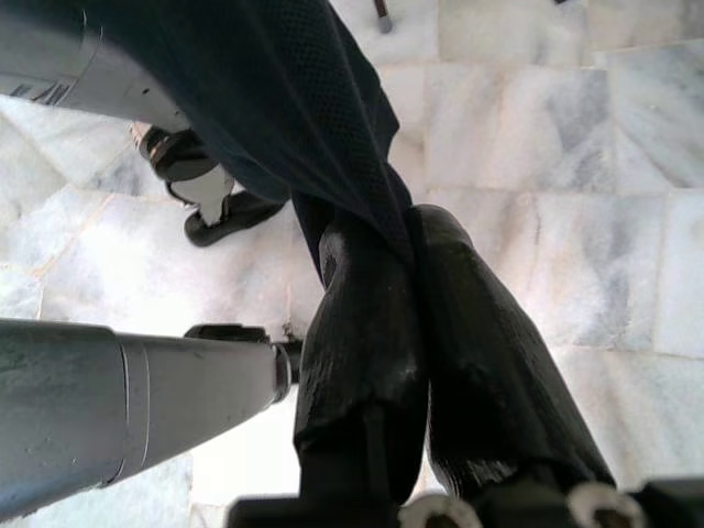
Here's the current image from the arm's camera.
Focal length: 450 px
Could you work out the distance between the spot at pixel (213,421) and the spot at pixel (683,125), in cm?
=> About 96.4 centimetres
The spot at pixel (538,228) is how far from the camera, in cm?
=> About 79.2 centimetres
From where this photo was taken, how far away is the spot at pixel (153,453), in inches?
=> About 9.4 inches
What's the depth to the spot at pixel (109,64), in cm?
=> About 29.4 centimetres
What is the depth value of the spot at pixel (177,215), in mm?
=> About 791 millimetres
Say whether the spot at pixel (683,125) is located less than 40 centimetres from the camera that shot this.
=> No
